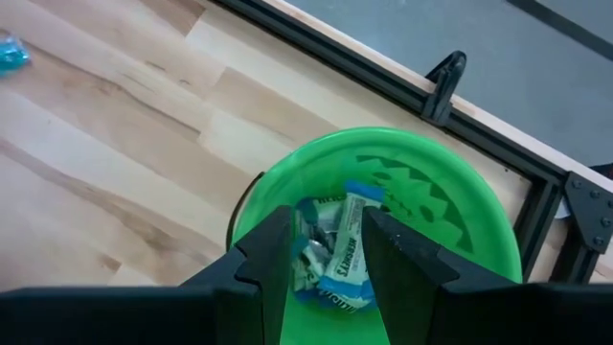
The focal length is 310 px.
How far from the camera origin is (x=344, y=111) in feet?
1.06

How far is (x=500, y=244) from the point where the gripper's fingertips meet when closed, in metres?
0.13

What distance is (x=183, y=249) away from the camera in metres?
0.30

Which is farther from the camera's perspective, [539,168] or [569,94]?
[569,94]

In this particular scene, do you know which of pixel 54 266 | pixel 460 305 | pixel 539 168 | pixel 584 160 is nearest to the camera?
pixel 460 305

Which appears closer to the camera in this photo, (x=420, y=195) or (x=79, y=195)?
(x=420, y=195)

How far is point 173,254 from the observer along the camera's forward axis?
0.968 feet

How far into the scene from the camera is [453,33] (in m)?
1.26

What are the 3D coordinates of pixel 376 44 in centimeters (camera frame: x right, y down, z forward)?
(28.5, -49.9, 123.1)

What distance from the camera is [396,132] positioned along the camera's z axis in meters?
0.18

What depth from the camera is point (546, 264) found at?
0.31 m

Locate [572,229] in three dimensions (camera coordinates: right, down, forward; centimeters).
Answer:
(27.1, 6.0, 31.3)

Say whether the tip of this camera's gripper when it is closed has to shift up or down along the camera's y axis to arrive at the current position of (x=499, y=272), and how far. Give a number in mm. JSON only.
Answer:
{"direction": "down", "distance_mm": 43}

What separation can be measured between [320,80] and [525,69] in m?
1.33

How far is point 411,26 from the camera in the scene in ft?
4.12

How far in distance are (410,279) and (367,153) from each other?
140 millimetres

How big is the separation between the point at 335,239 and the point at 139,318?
9.09 inches

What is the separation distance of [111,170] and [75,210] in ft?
0.16

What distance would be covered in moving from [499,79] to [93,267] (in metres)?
1.45

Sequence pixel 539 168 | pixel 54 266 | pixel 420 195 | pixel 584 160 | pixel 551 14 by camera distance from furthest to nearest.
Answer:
pixel 551 14 → pixel 584 160 → pixel 539 168 → pixel 54 266 → pixel 420 195

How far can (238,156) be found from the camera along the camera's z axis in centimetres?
31.1

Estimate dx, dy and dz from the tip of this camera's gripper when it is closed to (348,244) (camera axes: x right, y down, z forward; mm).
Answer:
(25, 42, 144)

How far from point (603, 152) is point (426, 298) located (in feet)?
5.43

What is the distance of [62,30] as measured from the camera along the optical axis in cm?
31.7

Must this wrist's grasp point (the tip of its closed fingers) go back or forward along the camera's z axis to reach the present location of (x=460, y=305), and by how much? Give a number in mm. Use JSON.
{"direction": "back", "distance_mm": 58}

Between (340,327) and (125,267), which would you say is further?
(125,267)

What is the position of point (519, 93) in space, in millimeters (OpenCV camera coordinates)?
(866, -311, 1245)
